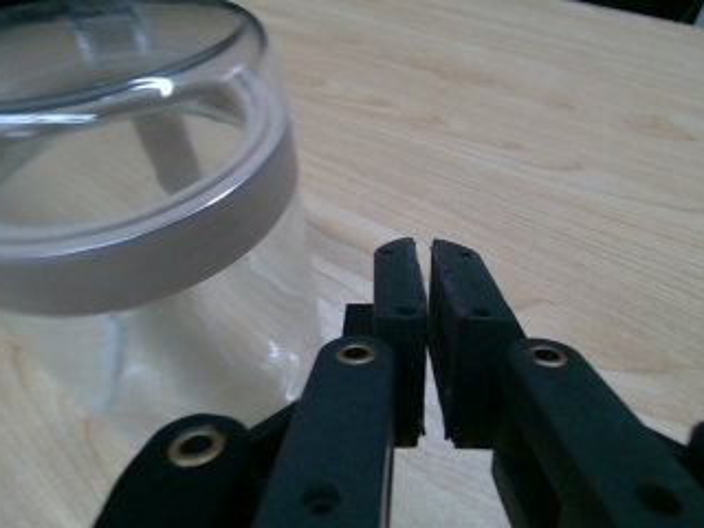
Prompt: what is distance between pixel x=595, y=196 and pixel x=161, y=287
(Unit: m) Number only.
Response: 0.205

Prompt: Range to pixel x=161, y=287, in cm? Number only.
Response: 9.2

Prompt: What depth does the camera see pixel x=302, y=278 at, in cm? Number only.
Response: 18.9

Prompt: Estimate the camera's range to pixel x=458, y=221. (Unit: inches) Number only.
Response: 8.5

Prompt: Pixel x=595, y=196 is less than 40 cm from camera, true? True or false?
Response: True.

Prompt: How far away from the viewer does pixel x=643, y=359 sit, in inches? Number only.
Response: 6.4

